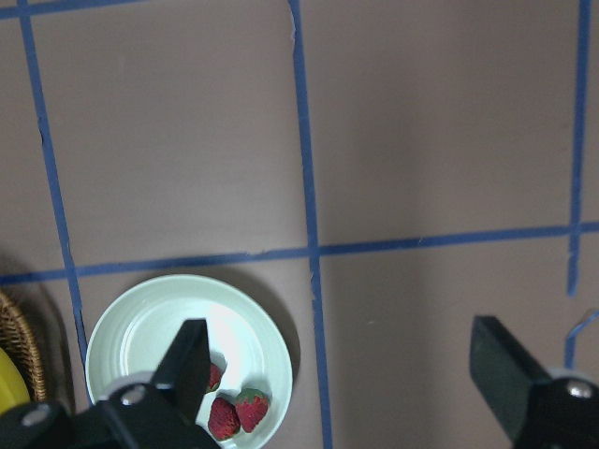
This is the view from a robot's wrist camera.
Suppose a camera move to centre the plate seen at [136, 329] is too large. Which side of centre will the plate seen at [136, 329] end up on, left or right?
right
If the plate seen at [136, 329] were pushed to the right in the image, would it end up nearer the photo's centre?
yes
